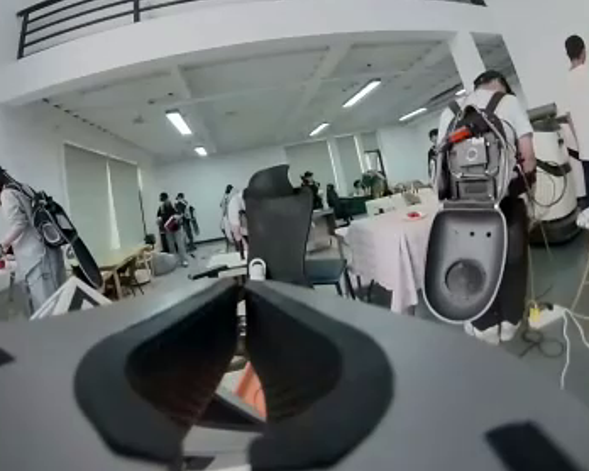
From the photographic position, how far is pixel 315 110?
4605mm

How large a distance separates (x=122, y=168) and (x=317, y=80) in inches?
170.03

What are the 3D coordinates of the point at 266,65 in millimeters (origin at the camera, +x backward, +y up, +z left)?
(-2644, 2060, 294)

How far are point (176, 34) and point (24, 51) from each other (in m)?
2.01

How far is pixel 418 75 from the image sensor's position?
3.82 m

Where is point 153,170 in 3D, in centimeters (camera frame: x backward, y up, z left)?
(-479.4, 127.2, 300.5)

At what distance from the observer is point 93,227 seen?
3526mm

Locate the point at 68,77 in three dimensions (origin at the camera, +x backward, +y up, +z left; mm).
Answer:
(-1474, 1335, 2084)

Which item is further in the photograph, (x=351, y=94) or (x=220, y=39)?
(x=351, y=94)

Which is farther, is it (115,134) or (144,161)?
(144,161)

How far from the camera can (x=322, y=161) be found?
545.1 cm

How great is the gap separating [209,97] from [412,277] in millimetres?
3116

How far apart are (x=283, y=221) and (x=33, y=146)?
3.18 metres

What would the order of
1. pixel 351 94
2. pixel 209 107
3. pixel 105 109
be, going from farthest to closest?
pixel 351 94 → pixel 209 107 → pixel 105 109

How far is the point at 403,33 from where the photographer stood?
6.855 ft

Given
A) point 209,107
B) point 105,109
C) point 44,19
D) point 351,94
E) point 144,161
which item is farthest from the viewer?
point 144,161

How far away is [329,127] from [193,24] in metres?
3.96

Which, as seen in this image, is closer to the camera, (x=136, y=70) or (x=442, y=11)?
(x=136, y=70)

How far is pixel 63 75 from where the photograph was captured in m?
1.46

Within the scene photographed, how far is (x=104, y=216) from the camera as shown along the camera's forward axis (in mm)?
3887

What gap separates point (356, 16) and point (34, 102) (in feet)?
12.87

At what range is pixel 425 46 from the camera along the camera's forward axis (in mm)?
2790

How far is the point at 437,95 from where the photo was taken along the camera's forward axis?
505.3cm
